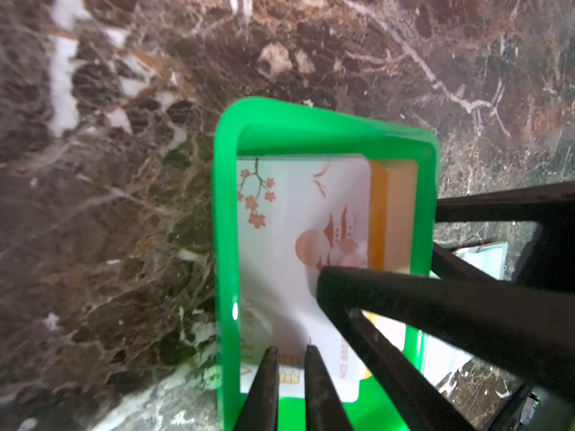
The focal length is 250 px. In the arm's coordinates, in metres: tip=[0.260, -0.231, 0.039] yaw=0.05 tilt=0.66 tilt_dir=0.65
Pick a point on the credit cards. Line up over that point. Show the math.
Credit cards: pixel (299, 232)
Going straight down, the gripper lands at: (287, 361)
Offset right in the picture ~ 0.004 m
Offset up in the picture ~ 0.046 m
Picture right, in the arm's axes = (cos(yaw), sin(yaw)) = (cos(0.05), sin(0.05)) = (0.999, 0.050)
Picture up, in the arm's axes = (-sin(yaw), cos(yaw)) = (-0.050, 0.999)
Move = offset right * picture right + offset up * picture up = 0.004 * (0.999, 0.050) + 0.046 * (-0.050, 0.999) = (0.002, 0.046) m
New position = tip + move = (0.260, -0.231) + (0.002, 0.046) = (0.262, -0.185) m
Distance to move = sqrt(0.002**2 + 0.046**2) = 0.046 m
Lined up before the move (within 0.02 m)? 0.046 >= 0.02, so no
